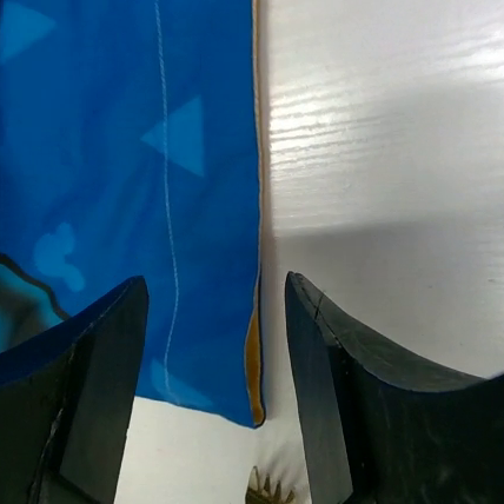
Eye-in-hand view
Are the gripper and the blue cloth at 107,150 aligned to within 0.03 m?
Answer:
no
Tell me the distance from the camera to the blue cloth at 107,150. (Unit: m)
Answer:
0.216 m
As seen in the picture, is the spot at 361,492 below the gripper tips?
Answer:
yes
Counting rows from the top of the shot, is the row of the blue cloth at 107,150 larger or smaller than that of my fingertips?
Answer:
smaller
